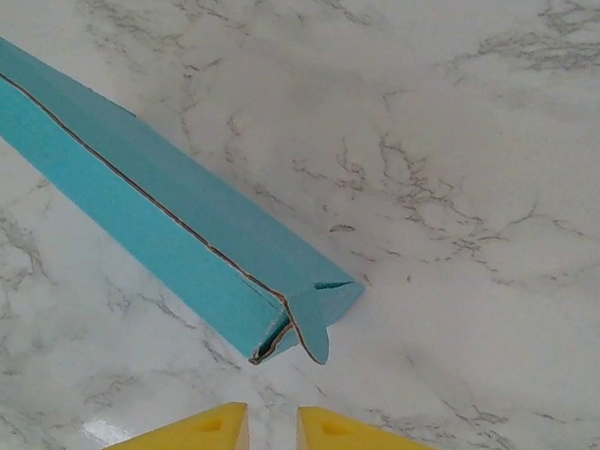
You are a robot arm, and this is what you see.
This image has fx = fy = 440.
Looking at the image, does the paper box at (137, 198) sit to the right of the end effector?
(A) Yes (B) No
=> B
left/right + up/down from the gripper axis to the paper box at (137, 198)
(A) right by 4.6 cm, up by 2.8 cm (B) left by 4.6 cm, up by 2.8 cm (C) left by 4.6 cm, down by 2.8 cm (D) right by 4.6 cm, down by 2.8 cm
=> B
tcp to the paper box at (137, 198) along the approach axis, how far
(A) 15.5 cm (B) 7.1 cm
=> B
